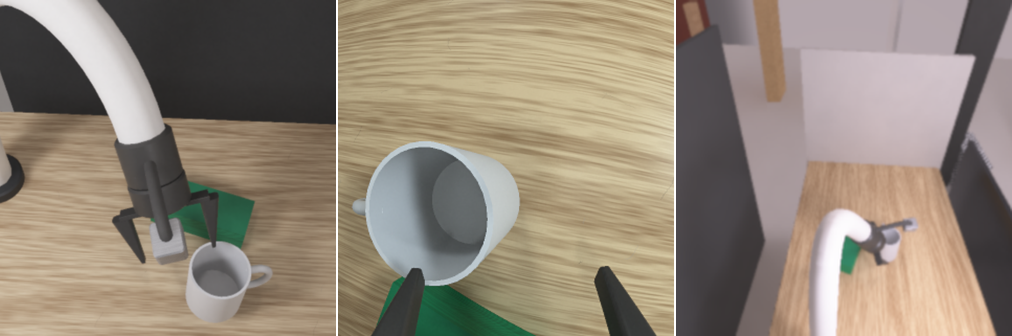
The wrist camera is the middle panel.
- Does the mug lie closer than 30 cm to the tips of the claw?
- yes
